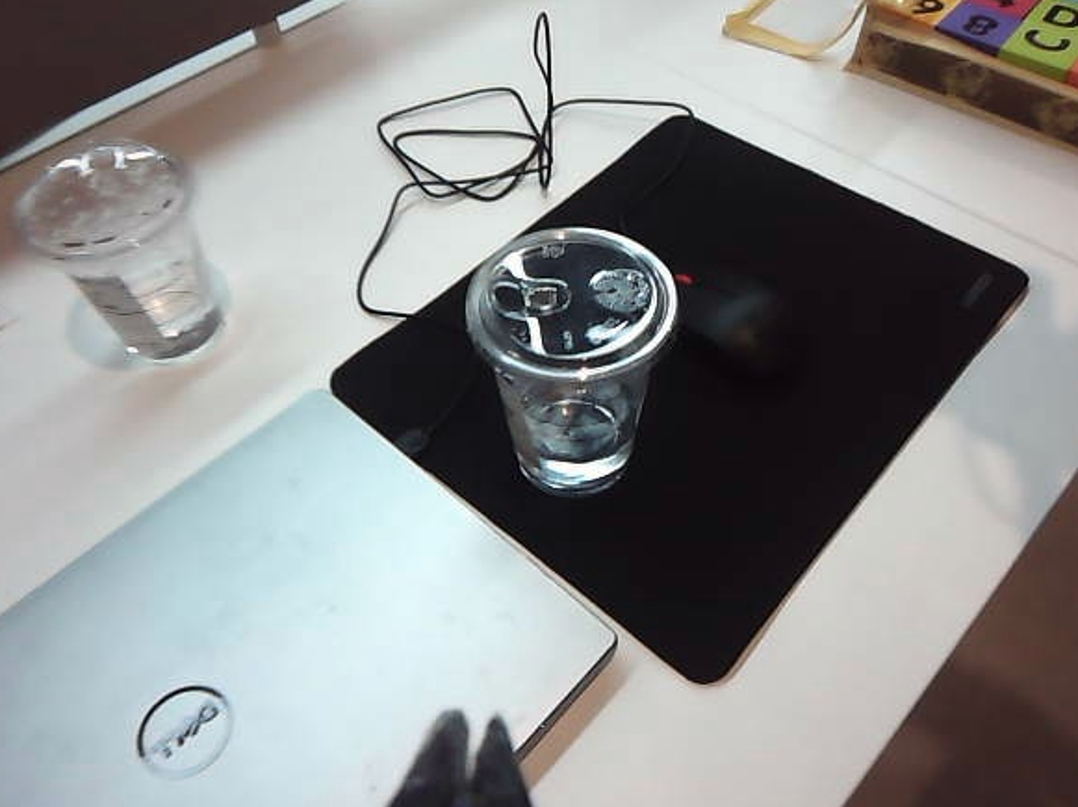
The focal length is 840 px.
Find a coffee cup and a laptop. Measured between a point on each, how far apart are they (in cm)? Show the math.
Coffee cup: at (574, 360), depth ≈ 35.9 cm
Laptop: at (227, 652), depth ≈ 39.2 cm
Gap across the image ≈ 20.8 cm
Depth gap = 39.2 - 35.9 = 3.3 cm
Distance = sqrt(gap across the image^2 + depth gap^2) = sqrt(20.8^2 + 3.3^2) = 21.1 cm
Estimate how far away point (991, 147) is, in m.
0.637
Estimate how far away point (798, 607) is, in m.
0.422
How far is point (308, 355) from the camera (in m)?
0.528
